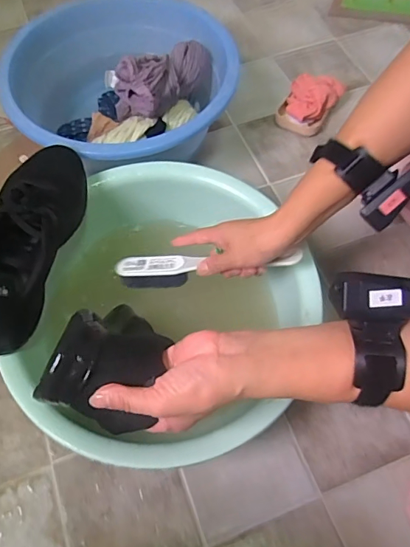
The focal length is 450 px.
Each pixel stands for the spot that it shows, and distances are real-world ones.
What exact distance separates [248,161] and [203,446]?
1.715 feet

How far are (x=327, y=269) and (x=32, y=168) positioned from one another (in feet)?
1.547

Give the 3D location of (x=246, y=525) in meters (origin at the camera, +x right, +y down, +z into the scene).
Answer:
(0.049, 0.303, 0.557)

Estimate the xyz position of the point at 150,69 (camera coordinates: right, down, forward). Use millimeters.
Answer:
(-79, -296, 643)

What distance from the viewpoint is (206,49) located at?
756mm

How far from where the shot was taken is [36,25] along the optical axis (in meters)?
0.717

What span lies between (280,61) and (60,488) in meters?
0.887

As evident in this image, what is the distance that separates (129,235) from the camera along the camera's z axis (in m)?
0.669

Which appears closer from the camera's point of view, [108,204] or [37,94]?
[108,204]

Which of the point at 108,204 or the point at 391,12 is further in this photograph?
the point at 391,12

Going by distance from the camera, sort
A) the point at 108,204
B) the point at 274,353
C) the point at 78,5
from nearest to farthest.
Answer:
1. the point at 274,353
2. the point at 108,204
3. the point at 78,5

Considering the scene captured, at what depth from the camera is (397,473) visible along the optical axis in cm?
58.2

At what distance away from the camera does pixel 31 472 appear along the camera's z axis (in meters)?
0.572

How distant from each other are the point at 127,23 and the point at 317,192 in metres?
0.540

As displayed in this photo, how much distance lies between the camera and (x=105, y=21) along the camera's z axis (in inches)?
30.11

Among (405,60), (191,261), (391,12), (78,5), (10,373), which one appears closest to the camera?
(405,60)

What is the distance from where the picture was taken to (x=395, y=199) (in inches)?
18.07

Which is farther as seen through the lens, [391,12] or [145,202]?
[391,12]

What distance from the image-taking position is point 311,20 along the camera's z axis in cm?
101.4

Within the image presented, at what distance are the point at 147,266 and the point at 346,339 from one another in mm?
284

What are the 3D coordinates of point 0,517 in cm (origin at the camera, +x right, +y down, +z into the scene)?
(-25.2, 29.8, 54.9)

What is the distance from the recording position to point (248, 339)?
1.203 feet

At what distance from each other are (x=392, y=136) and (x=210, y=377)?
0.280m
